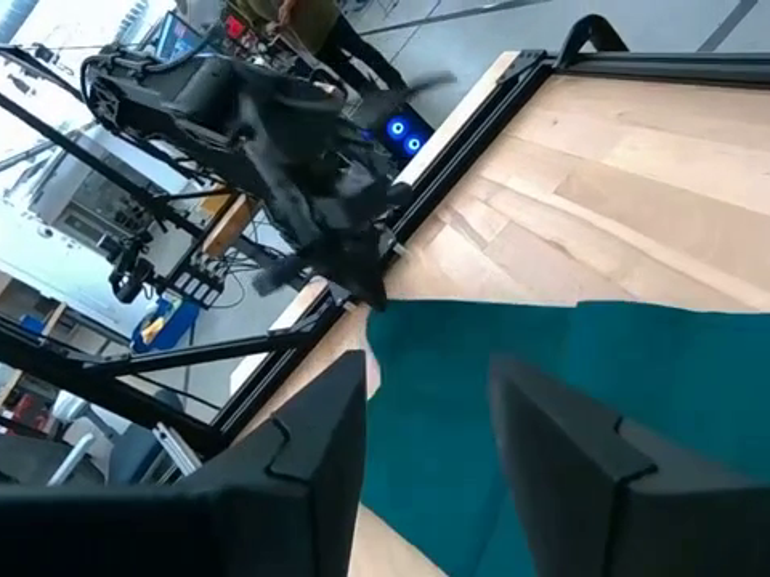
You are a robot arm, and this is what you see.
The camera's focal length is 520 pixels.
**Vertically, in the tool's frame, how far is it from the tool tip's line to the teal towel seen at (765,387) (millimeters)?**
down by 100 millimeters

**Do we move right or left to line up with the teal towel?**
right

**how far ahead of the gripper tips is the teal towel along its axis
Give it in millimeters.**
159 millimeters

